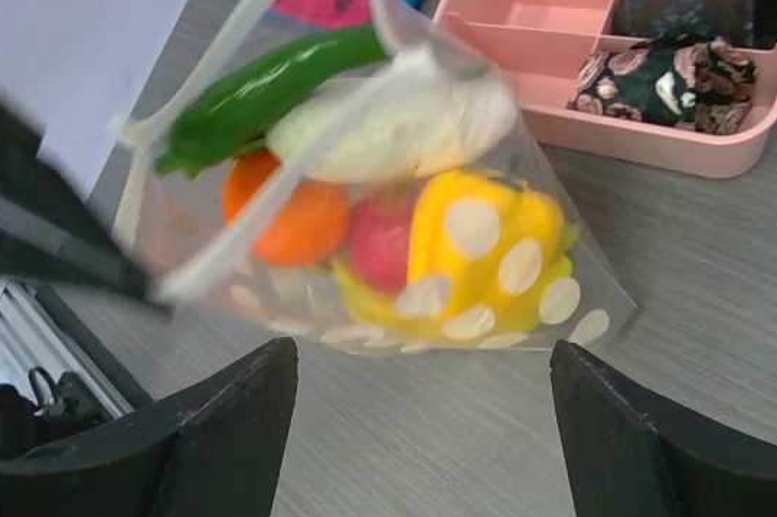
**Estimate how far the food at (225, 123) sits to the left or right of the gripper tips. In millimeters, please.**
Laterally, the food at (225, 123) lies away from the gripper tips by 79 mm left.

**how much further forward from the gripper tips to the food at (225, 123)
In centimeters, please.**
The gripper's remaining advance to be level with the food at (225, 123) is 10.8 cm.

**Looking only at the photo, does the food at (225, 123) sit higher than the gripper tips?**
Yes.

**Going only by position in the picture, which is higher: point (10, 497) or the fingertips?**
The fingertips are higher in the picture.

